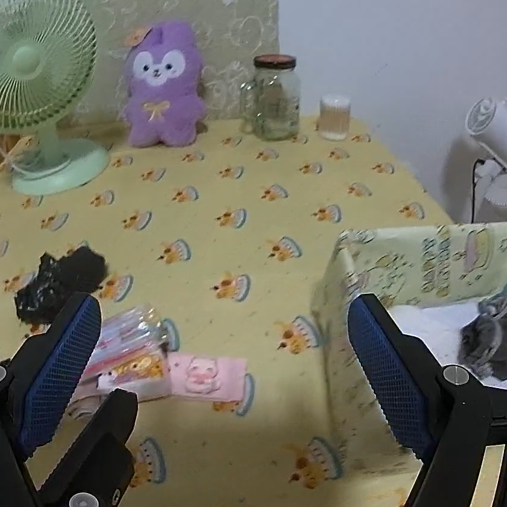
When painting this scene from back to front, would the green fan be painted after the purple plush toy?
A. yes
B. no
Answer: A
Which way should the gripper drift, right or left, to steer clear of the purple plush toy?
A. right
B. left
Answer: A
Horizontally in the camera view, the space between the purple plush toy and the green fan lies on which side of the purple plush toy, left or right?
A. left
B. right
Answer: A
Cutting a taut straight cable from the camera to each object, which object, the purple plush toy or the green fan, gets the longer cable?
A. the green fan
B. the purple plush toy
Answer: B
